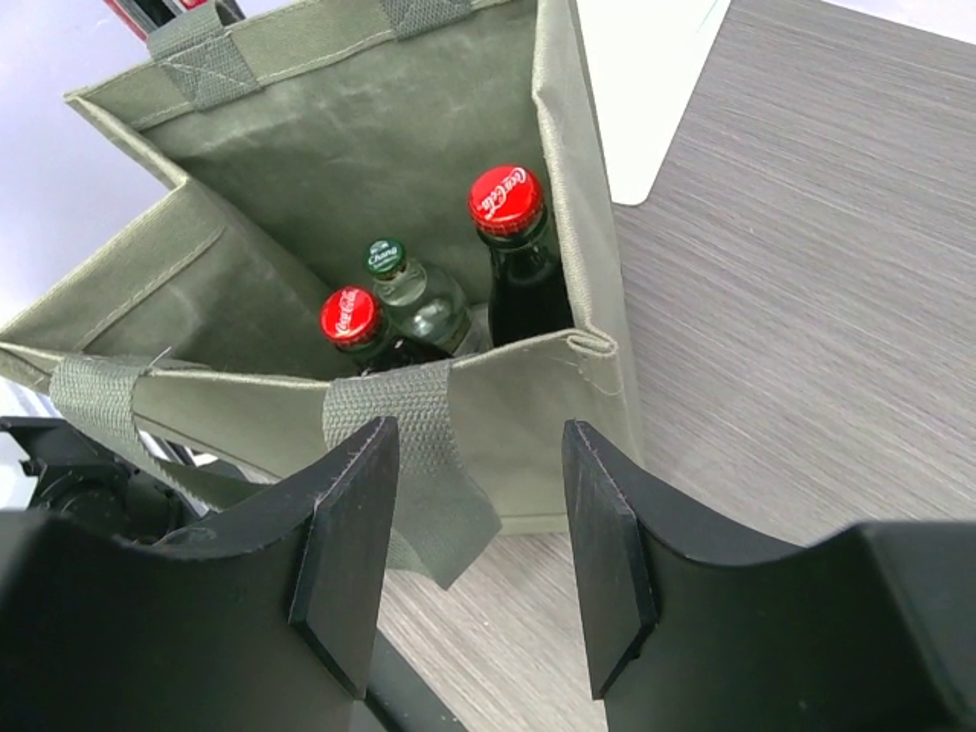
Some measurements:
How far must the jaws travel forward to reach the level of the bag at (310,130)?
Estimated 22.0 centimeters.
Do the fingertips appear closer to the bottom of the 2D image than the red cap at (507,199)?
Yes.
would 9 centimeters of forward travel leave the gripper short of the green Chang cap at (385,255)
Yes.
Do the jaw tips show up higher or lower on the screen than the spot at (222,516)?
In the camera image, the jaw tips appear higher than the spot at (222,516).
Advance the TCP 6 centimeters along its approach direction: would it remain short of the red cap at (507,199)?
Yes.
